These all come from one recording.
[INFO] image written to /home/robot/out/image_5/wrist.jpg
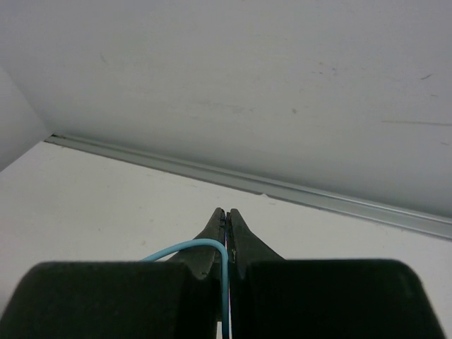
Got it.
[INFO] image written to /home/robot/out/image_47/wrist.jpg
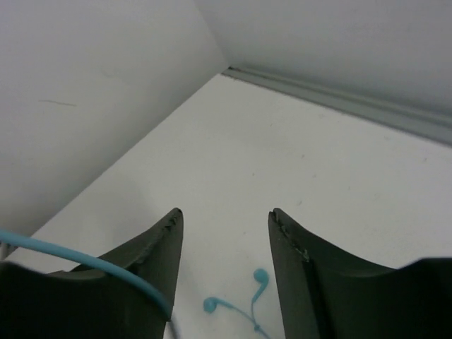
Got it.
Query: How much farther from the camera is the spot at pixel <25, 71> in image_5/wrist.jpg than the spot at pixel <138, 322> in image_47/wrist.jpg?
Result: 61.9 centimetres.
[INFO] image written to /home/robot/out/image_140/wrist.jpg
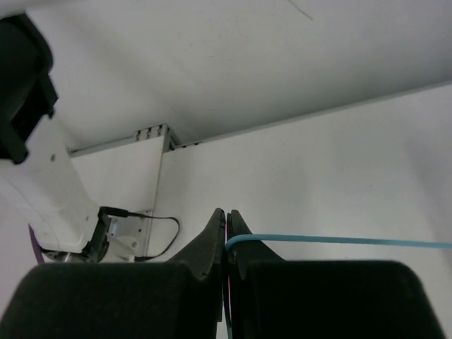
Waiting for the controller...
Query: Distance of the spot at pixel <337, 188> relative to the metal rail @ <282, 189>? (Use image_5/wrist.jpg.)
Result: ~10.3 centimetres.
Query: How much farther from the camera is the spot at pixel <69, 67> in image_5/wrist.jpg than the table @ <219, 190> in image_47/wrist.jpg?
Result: 16.2 centimetres.
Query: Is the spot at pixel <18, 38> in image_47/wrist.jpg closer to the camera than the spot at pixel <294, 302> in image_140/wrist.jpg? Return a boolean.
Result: False
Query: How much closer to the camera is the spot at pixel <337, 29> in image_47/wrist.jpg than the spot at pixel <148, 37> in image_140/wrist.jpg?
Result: 8.9 centimetres.
